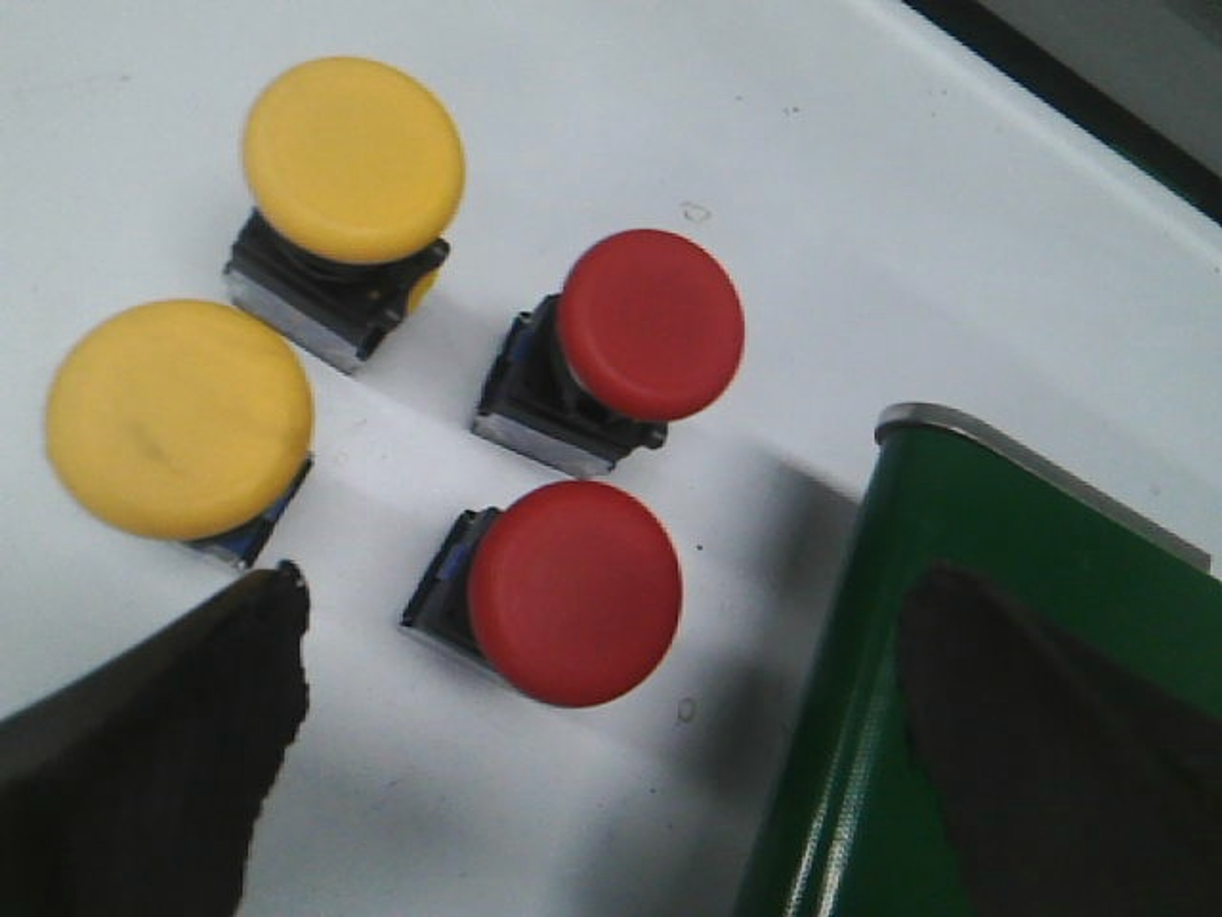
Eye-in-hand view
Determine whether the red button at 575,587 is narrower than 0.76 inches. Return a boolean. false
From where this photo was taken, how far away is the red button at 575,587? Around 6.3 inches.
